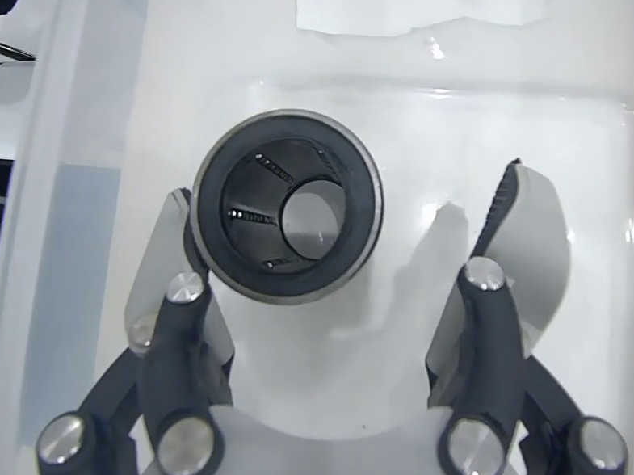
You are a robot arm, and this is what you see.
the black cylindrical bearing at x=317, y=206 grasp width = 5 centimetres
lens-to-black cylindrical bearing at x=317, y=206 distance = 17 centimetres
